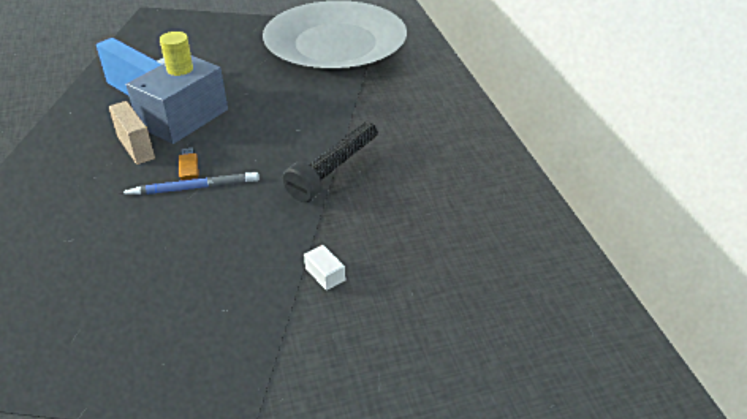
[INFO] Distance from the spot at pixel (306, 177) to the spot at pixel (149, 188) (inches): 6.2
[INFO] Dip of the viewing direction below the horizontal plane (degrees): 41
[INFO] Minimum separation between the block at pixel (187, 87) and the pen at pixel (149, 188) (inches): 3.0
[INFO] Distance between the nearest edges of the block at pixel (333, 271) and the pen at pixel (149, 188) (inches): 5.2
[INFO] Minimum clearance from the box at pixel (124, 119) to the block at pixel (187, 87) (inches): 0.3
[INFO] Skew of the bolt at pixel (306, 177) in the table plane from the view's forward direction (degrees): 37
